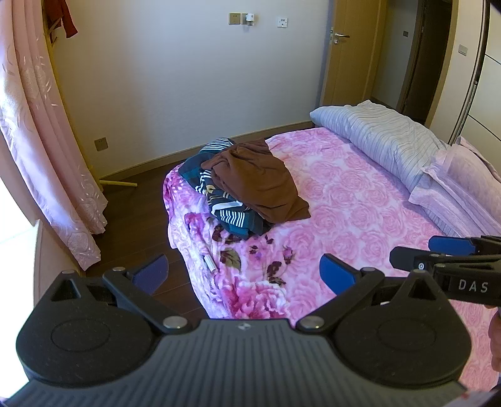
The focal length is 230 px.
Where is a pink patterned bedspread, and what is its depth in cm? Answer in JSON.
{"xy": [362, 211], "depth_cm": 74.4}
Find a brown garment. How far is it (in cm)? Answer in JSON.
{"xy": [246, 170], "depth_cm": 63.1}
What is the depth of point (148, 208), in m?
1.33
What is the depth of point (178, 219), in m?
0.70
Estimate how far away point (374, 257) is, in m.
0.62
